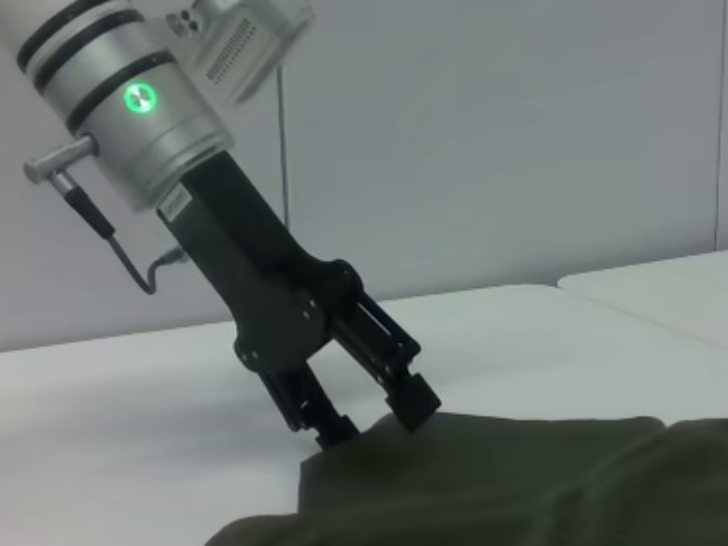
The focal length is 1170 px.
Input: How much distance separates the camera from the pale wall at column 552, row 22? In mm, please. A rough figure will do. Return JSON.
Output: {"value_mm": 910}
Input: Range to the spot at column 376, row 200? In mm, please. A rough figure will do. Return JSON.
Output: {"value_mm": 883}
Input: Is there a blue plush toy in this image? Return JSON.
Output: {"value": false}
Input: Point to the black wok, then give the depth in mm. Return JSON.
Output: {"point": null, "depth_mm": null}
